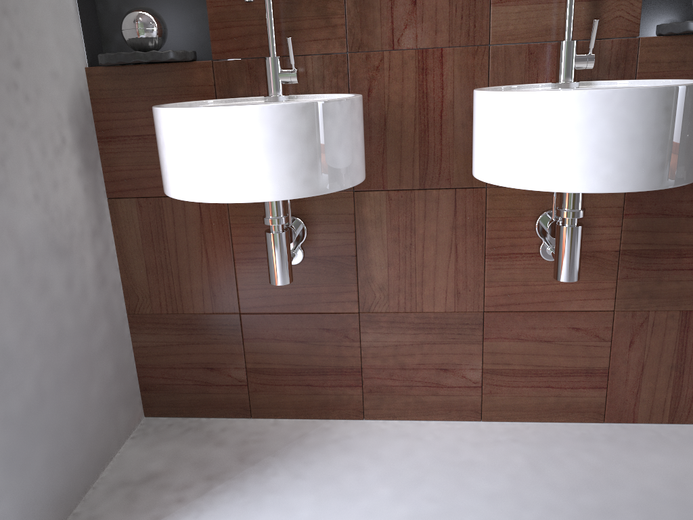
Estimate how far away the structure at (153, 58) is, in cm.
141.0
